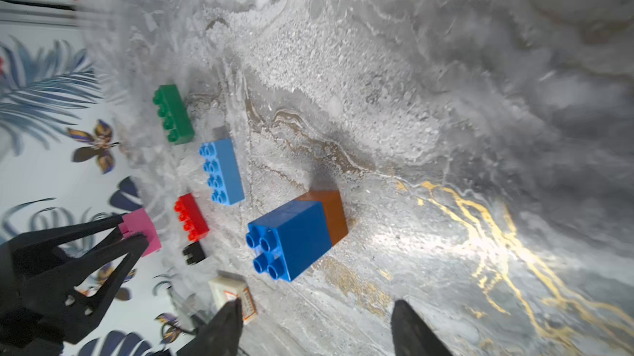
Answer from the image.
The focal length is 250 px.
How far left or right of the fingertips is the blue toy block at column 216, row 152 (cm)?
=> 10.1 cm left
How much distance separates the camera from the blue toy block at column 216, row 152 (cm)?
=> 24.1 cm
